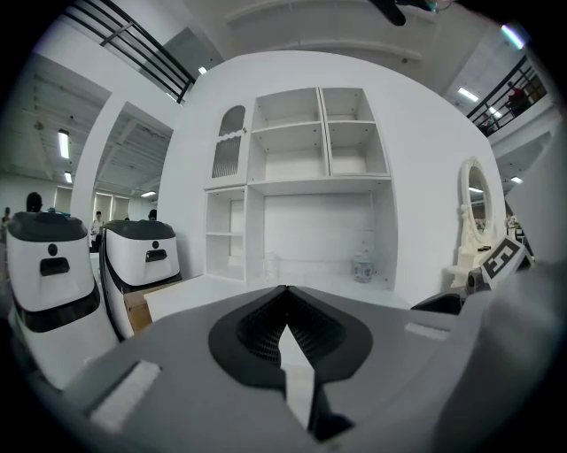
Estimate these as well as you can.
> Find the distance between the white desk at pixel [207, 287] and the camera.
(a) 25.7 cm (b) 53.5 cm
(b)
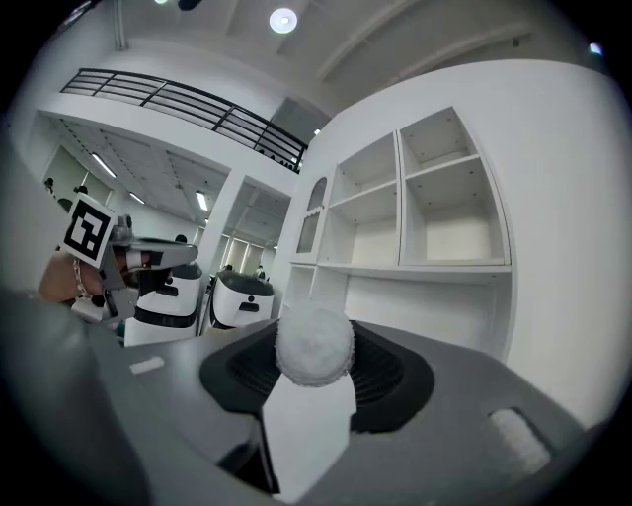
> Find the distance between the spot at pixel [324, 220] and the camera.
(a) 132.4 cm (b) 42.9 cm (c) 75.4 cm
(c)
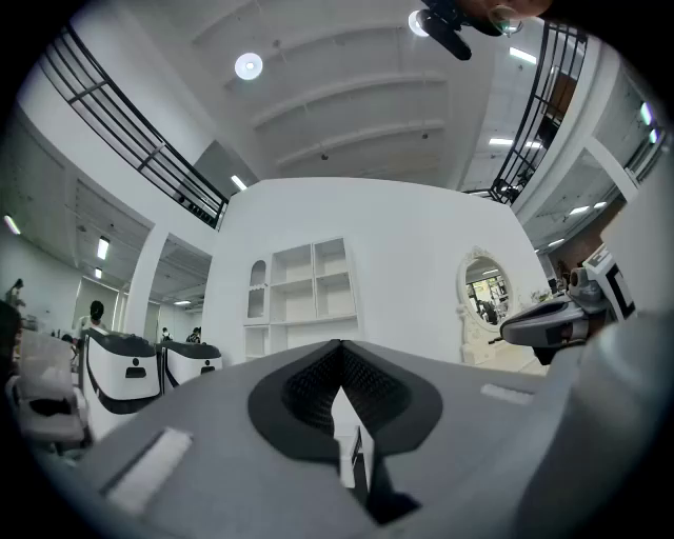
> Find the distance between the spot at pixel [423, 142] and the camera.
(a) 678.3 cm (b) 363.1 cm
(b)
